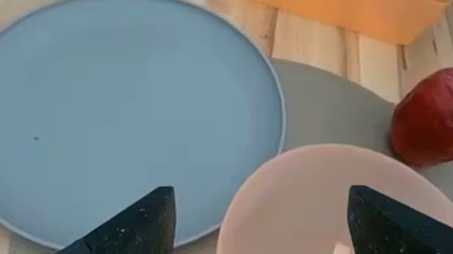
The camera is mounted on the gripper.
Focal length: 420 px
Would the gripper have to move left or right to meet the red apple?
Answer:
right
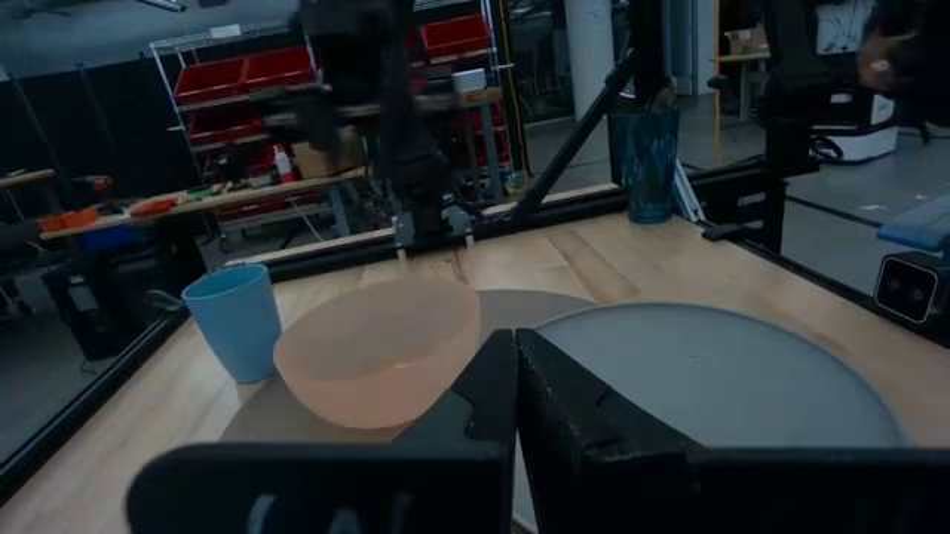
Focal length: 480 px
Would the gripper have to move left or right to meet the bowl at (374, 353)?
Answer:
left
